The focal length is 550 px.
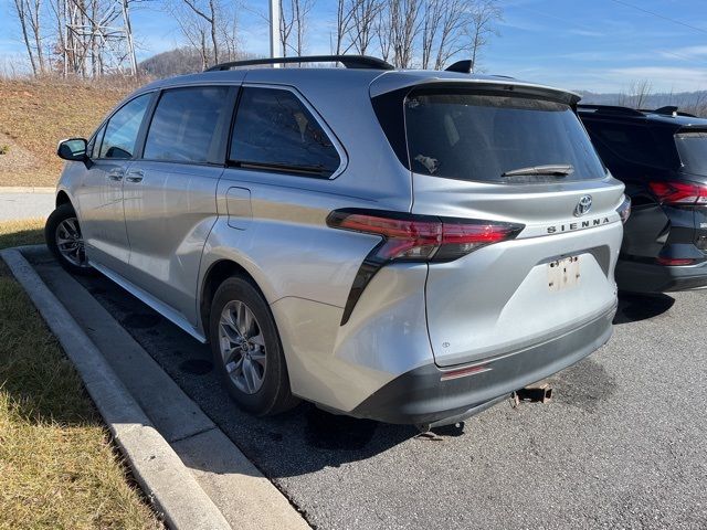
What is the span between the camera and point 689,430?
10.3ft

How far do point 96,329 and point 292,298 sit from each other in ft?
7.71

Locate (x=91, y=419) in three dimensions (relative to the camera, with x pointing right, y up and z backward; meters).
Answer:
(-1.33, -0.78, -2.78)

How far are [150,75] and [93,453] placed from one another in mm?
31358

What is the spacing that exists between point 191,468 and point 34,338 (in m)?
1.64

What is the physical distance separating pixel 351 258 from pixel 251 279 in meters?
0.81

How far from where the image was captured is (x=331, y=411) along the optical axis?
2.51 metres

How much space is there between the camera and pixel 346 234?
230cm

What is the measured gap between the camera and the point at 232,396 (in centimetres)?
314

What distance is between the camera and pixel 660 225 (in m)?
4.38

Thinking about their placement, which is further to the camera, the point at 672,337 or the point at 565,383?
the point at 672,337

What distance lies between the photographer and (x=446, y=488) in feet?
8.45

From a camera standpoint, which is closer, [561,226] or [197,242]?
[561,226]

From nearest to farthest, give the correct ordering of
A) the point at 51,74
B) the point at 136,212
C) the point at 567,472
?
the point at 567,472 < the point at 136,212 < the point at 51,74

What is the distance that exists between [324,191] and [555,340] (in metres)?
1.29

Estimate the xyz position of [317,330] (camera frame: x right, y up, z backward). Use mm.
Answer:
(-159, -291, -2418)

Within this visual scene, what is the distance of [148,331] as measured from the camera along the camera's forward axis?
13.9 ft

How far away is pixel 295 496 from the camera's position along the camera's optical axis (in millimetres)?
2494

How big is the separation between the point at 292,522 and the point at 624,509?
149 centimetres

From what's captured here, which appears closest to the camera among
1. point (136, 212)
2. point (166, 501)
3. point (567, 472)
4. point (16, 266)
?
point (166, 501)

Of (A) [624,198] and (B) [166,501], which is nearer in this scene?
(B) [166,501]

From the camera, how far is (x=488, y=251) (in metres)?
2.21

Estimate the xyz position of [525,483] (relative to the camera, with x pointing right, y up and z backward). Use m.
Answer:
(0.83, -1.05, -2.63)
